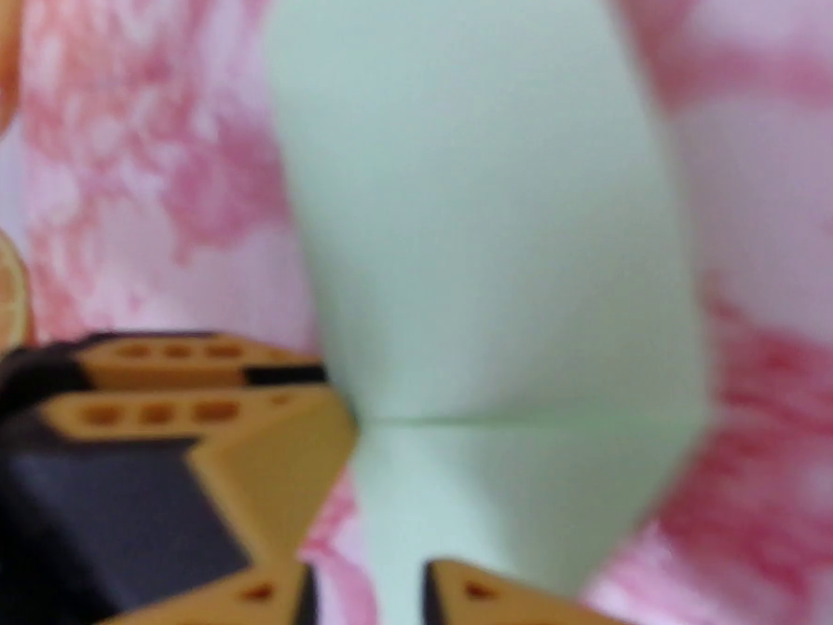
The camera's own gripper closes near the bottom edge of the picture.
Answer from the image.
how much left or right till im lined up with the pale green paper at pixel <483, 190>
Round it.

2 centimeters right

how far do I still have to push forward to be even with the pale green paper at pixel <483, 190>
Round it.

5 centimeters

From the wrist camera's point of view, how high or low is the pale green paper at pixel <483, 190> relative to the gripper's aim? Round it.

5 centimeters up

